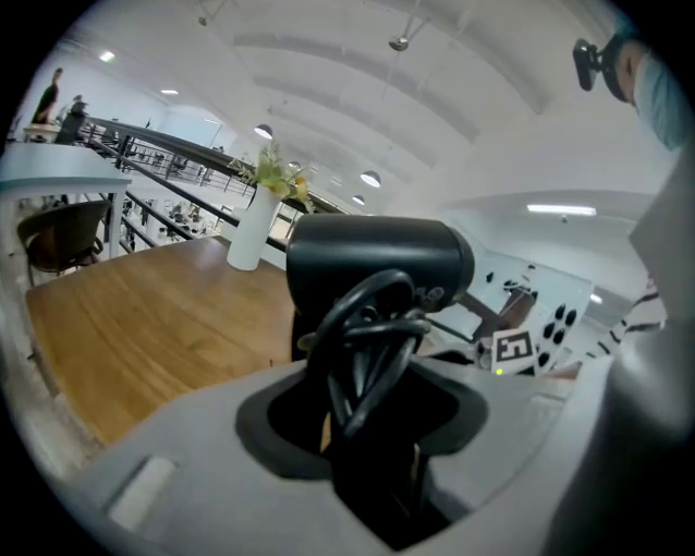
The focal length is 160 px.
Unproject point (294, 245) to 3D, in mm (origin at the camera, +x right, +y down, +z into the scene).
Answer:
(-34, -20, 101)

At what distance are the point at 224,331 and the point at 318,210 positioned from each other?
51.0 cm

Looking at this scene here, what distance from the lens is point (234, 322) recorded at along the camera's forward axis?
0.28 m

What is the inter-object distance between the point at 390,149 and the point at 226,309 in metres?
4.84

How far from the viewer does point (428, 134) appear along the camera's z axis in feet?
8.35

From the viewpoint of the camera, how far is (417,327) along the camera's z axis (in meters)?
0.09

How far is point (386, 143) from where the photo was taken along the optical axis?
336.6 centimetres

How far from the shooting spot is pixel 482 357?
0.19 meters

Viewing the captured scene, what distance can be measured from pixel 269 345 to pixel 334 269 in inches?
10.63

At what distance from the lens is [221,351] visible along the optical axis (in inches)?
8.59

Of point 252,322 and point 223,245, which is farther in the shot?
point 223,245

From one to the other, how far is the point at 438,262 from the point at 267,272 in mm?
535

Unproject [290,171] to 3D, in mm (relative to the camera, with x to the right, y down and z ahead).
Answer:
(-157, -287, 388)

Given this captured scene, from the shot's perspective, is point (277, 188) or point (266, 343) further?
point (277, 188)

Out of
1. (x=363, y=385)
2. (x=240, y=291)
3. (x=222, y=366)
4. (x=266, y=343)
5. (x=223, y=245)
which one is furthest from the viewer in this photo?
(x=223, y=245)

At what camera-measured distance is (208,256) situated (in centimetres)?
39.3

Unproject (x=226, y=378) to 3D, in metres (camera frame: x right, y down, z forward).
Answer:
(-0.177, 0.145, 0.187)

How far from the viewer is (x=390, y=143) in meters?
3.31

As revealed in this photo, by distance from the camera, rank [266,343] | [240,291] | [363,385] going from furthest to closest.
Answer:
1. [240,291]
2. [266,343]
3. [363,385]

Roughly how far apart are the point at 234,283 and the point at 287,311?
0.15 meters

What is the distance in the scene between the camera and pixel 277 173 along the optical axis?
1.199 ft

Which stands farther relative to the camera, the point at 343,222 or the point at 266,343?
the point at 266,343

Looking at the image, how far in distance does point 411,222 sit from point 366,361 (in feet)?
0.32
